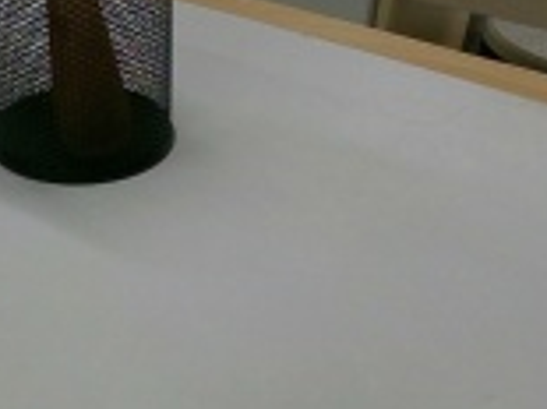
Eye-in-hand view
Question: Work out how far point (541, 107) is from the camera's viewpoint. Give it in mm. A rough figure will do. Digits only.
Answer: 415

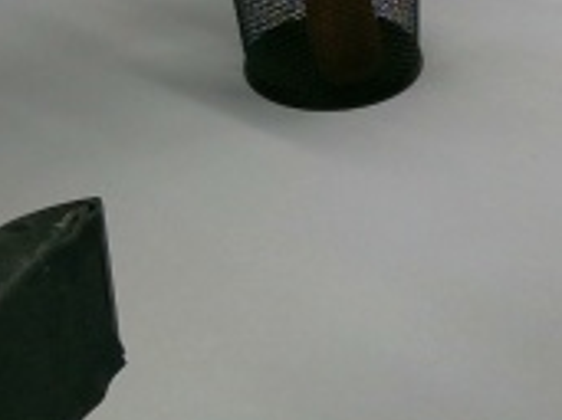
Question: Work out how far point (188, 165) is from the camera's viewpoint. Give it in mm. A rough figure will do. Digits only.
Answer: 285

